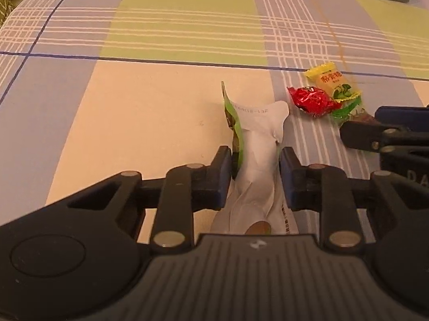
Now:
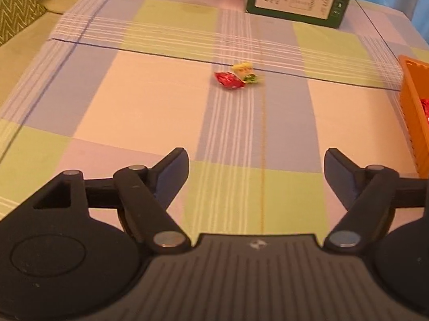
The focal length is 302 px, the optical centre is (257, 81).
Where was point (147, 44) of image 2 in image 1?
[147, 44]
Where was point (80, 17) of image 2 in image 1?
[36, 11]
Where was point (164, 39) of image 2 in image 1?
[176, 33]
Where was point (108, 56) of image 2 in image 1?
[81, 73]
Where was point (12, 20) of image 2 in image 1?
out of view
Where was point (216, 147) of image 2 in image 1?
hidden
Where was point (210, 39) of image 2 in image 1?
[252, 26]
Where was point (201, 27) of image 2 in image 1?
[232, 7]
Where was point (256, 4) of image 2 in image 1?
out of view
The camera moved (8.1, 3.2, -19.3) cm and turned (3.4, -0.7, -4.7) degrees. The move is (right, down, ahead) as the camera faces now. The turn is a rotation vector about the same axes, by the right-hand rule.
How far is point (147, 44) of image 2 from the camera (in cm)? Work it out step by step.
Match in image 1: (147, 44)
Lens distortion: too large to triangulate
Depth ≈ 44.8 cm
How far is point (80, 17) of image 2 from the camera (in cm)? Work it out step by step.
Match in image 1: (36, 11)
Lens distortion: too large to triangulate
Depth ≈ 46.4 cm
